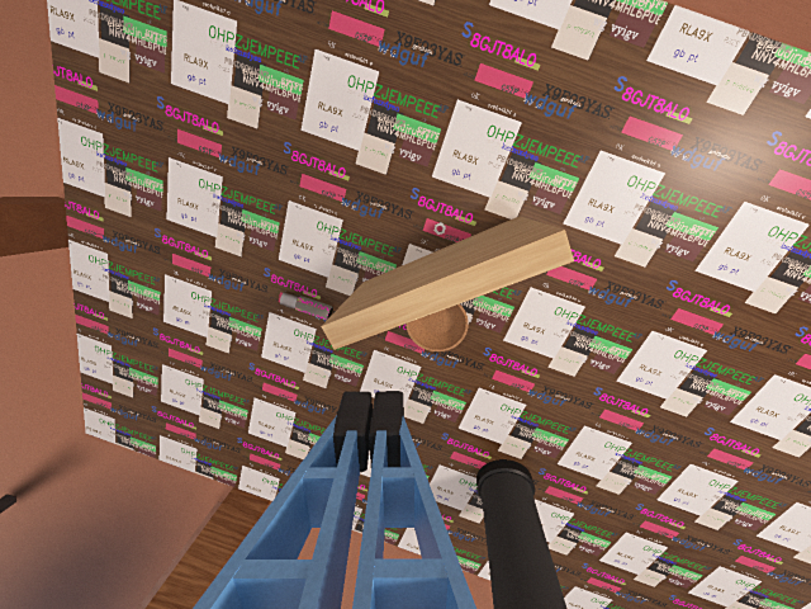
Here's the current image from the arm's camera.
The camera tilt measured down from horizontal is 69 degrees.
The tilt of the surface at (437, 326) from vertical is 89 degrees.
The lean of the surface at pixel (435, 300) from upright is 90 degrees.
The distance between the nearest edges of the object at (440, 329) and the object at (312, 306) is 11 cm.
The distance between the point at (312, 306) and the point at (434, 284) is 23 cm.
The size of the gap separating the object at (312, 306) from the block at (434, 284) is 5 cm.
